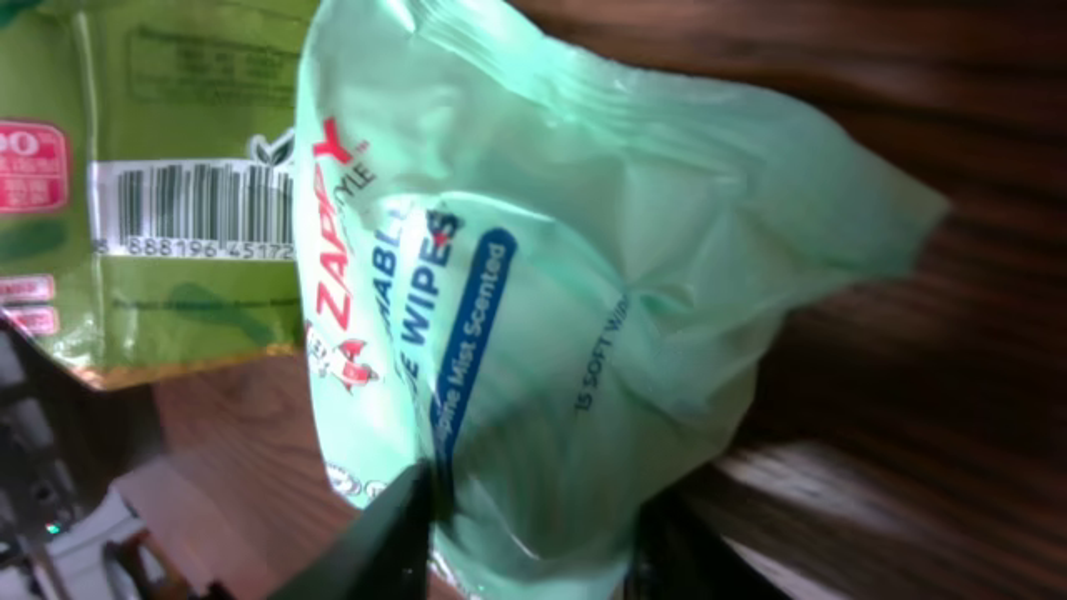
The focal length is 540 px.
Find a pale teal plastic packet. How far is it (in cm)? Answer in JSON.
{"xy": [579, 214], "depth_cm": 6.4}
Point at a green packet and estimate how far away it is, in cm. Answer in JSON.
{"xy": [150, 274], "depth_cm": 9.5}
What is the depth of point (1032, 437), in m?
0.063
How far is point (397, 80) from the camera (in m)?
0.072
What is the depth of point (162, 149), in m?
0.087
